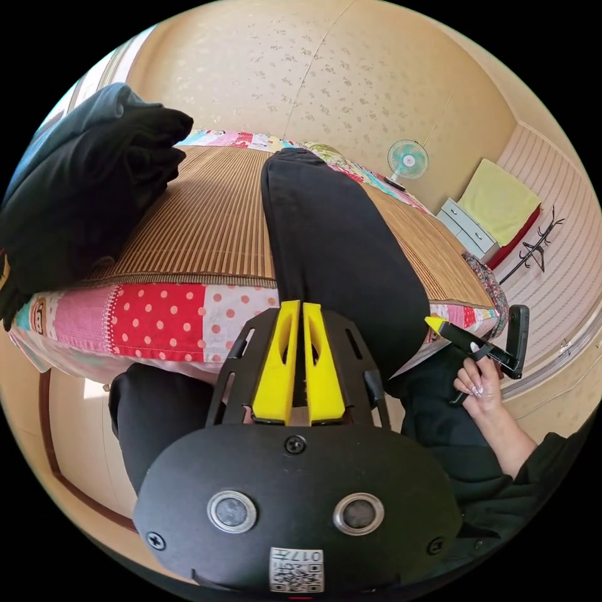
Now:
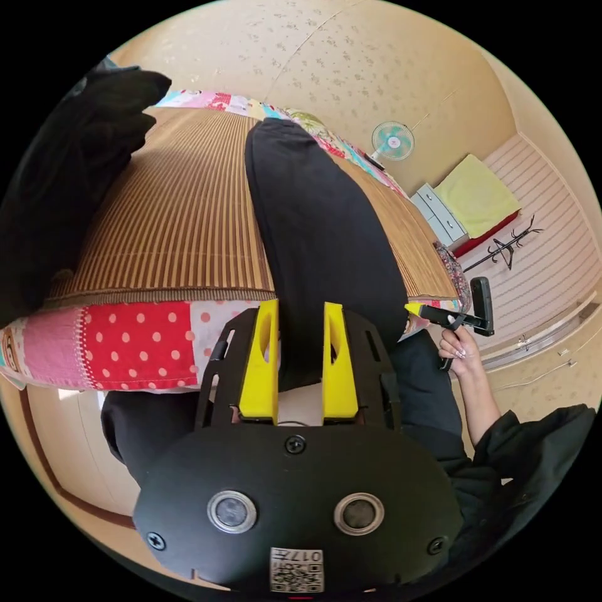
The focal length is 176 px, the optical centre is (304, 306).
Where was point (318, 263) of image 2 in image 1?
[328, 261]
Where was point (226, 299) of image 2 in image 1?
[237, 284]
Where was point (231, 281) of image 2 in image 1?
[244, 271]
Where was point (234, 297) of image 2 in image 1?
[245, 283]
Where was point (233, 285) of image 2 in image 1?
[245, 274]
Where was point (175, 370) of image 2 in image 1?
[185, 342]
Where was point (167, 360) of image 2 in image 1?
[179, 331]
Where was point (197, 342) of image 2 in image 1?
[207, 317]
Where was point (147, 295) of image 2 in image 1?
[172, 278]
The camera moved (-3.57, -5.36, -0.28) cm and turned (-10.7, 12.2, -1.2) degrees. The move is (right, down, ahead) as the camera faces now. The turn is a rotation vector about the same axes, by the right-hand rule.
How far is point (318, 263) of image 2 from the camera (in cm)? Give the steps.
Same point in image 1: (328, 261)
Lens distortion: small
Without the rotation = (328, 261) rotated by (10.7, -12.2, 1.2) degrees = (292, 224)
Disparity in y = 224 - 263 = -39 px
Pixels from centre = 224 - 306 = -82 px
Depth = (focal length × move down - pixels from centre × move ahead) / disparity = (176 × (-5.36) - (-82) × (-0.28)) / (-39) = (-943.36 - 22.96) / (-39) = -966.32 / (-39) = 24.8 cm
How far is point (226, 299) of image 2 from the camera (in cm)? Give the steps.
Same point in image 1: (237, 284)
Lens distortion: small
Without the rotation = (237, 284) rotated by (10.7, -12.2, 1.2) degrees = (186, 242)
Disparity in y = 242 - 299 = -57 px
Pixels from centre = 242 - 306 = -64 px
Depth = (focal length × move down - pixels from centre × move ahead) / disparity = (176 × (-5.36) - (-64) × (-0.28)) / (-57) = (-943.36 - 17.92) / (-57) = -961.28 / (-57) = 16.9 cm
